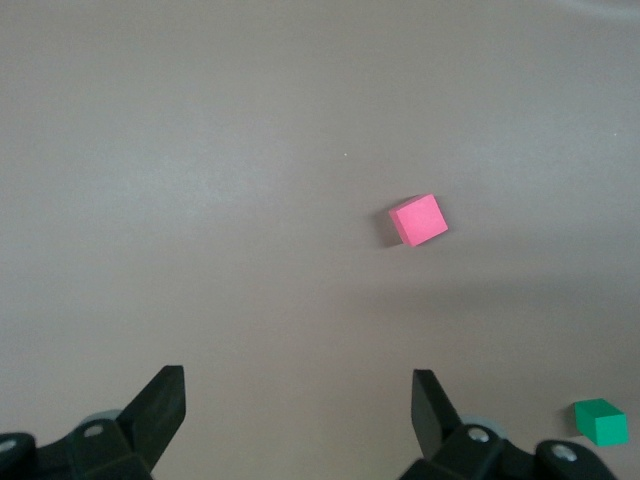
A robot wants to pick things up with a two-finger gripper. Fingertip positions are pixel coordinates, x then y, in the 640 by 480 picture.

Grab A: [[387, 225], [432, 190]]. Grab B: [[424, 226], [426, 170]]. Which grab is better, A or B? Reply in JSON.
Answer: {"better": "A", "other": "finger_hits_object"}

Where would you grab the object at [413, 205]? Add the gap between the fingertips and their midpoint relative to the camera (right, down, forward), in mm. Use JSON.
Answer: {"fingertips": [[404, 246], [421, 190]], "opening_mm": 90, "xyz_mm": [138, -39, 598]}

